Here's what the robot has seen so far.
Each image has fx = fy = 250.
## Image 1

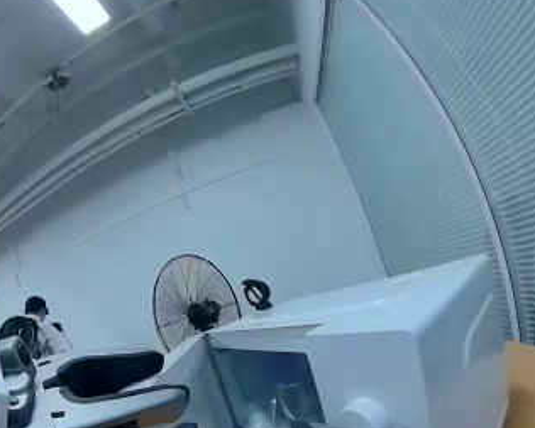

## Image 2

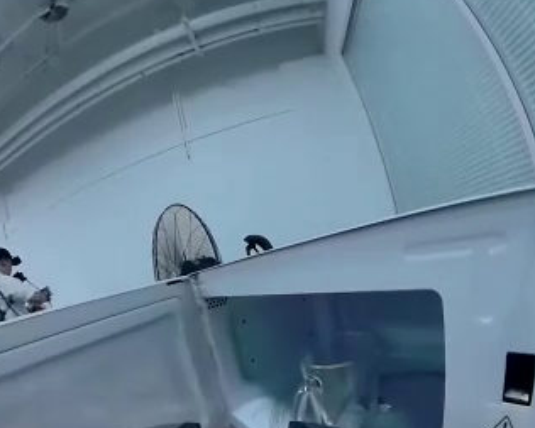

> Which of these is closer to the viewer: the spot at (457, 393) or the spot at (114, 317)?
the spot at (457, 393)
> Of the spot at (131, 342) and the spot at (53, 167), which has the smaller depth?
the spot at (131, 342)
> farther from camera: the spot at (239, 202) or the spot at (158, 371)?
the spot at (239, 202)
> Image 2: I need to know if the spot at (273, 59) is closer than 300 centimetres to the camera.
yes
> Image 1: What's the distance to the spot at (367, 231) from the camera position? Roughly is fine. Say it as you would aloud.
one hundred eighty-six centimetres
